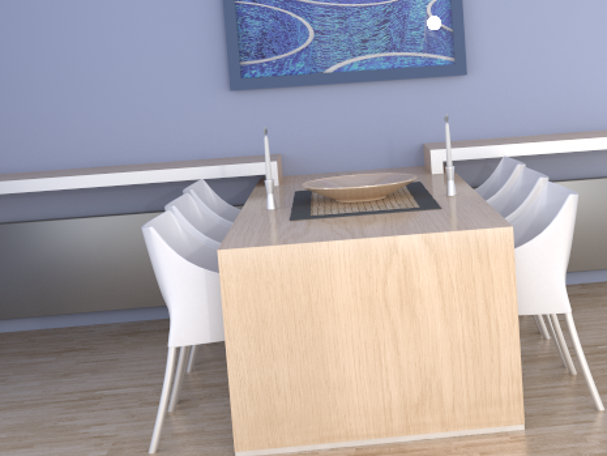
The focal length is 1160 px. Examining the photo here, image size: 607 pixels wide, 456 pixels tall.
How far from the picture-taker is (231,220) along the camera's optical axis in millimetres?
5705

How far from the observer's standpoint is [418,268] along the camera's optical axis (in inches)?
155

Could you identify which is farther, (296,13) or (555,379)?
(296,13)

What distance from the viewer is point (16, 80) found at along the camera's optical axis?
6.22m

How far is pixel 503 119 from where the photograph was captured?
20.3ft

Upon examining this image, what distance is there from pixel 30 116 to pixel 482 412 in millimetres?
3262

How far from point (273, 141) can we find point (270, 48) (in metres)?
0.50

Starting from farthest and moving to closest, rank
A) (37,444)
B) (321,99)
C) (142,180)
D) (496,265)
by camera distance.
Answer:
(321,99)
(142,180)
(37,444)
(496,265)

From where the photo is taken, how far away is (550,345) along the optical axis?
508 cm

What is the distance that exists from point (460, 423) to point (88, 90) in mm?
3091

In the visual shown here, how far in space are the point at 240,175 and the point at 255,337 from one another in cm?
192

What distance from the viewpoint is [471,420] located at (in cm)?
402

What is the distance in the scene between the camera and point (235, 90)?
20.3 ft

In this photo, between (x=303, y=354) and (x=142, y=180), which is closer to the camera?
(x=303, y=354)

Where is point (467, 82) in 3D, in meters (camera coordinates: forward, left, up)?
(6.16, -0.88, 0.78)

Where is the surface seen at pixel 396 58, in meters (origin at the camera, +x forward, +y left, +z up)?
(6.08, -0.49, 0.90)

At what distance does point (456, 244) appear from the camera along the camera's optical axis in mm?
3928

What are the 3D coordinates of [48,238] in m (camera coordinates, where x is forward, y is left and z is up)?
(6.26, 1.31, -0.05)

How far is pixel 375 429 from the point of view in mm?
4027

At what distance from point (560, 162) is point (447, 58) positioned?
85 centimetres

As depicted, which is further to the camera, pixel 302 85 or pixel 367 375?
pixel 302 85

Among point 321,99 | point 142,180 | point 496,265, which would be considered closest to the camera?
point 496,265

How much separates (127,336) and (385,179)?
5.64ft
